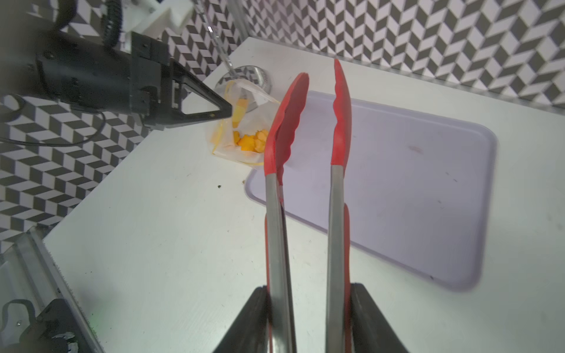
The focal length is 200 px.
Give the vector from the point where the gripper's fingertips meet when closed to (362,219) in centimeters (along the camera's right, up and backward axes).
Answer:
(10.4, -0.4, -21.5)

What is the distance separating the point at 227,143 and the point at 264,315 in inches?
15.13

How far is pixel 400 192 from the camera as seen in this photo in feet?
1.04

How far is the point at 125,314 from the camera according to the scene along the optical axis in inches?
12.37

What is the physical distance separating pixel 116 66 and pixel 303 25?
1.564 ft

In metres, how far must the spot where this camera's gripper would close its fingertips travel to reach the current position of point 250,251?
0.24

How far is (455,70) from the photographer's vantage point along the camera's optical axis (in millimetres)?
380

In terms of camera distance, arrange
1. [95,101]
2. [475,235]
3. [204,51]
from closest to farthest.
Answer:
1. [95,101]
2. [475,235]
3. [204,51]

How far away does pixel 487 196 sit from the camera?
29.3 centimetres

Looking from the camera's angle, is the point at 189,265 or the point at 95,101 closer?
the point at 95,101

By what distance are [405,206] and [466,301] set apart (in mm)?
128

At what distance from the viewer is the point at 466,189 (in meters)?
0.30

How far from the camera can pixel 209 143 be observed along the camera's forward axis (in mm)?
439

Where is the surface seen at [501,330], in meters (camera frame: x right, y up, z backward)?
(0.242, -0.160, -0.228)

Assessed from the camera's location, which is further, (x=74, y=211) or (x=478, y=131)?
(x=74, y=211)

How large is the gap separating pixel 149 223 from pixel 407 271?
448mm

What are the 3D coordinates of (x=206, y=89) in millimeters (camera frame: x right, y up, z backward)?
(-112, 112, -256)

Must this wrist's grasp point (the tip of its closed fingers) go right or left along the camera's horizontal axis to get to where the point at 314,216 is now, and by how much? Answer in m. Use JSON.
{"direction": "right", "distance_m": 0.032}

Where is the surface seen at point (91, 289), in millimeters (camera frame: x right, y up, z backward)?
(-351, -174, -343)

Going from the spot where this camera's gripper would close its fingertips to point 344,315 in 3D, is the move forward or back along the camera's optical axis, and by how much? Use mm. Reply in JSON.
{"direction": "back", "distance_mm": 20}

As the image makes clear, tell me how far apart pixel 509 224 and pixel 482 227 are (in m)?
0.04

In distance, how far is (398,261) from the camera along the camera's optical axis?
0.907 feet

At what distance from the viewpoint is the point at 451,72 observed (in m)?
0.39

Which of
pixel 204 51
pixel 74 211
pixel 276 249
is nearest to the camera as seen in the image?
pixel 276 249

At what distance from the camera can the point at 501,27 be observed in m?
0.31

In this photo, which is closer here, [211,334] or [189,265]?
[211,334]

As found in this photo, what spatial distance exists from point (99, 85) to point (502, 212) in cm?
50.6
